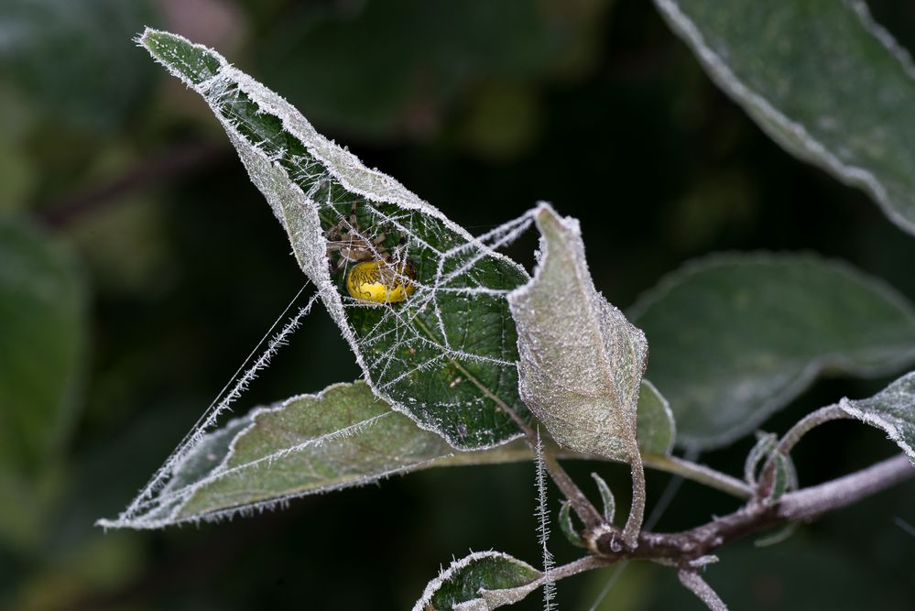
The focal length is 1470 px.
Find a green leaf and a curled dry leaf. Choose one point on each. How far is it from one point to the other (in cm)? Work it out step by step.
Green leaf: pixel (305, 455), depth ≈ 19.7 cm
Curled dry leaf: pixel (580, 355), depth ≈ 17.2 cm
Offset across the image ≈ 3.8 cm
Depth offset = 19.7 − 17.2 = 2.5 cm
Total distance = √(offset across the image² + depth offset²) = √(3.8² + 2.5²) = 4.5 cm
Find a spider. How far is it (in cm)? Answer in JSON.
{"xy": [370, 263], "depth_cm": 18.6}
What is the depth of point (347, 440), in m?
0.193
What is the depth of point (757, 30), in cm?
24.3
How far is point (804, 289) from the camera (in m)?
0.275
